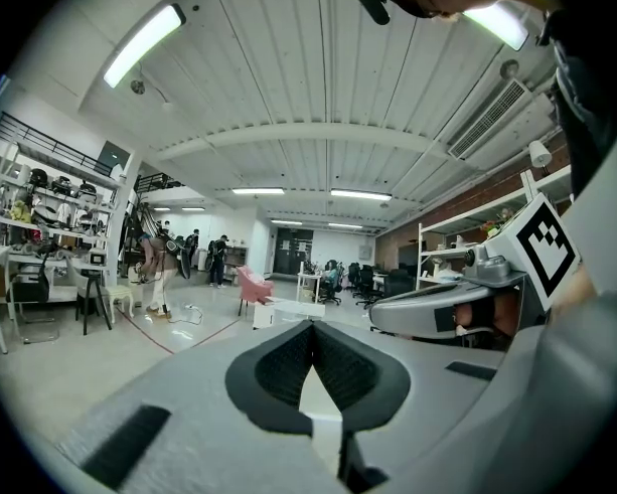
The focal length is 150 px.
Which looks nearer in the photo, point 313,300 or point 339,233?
point 313,300

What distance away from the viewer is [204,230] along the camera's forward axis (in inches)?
183.25

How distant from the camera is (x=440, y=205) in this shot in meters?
2.63

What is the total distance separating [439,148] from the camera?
1.47 metres

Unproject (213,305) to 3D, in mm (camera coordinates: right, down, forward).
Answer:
(-1895, 1173, 2669)

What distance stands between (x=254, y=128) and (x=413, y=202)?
390.4cm

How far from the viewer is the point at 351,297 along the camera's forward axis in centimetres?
508.1

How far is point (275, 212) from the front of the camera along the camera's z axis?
5.07 metres

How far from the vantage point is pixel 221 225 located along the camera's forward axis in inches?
184.31

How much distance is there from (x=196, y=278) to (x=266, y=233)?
104.48 inches

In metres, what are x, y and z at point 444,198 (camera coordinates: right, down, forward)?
(2.810, -1.001, 2.446)

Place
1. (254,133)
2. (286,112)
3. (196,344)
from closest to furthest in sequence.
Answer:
(196,344) → (286,112) → (254,133)

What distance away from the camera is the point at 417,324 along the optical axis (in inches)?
3.98

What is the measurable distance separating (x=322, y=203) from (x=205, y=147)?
10.407ft

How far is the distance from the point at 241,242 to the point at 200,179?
2204 mm

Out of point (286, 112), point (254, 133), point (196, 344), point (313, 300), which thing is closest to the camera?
point (196, 344)

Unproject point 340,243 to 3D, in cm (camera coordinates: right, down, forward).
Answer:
(109.6, -10.4, 511.0)

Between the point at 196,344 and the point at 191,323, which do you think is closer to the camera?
the point at 196,344

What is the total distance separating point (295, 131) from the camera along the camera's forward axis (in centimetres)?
168.1

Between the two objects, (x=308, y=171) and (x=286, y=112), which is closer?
(x=286, y=112)

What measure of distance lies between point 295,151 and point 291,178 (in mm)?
919

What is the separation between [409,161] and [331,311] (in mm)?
3427

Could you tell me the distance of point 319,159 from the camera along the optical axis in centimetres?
247.0
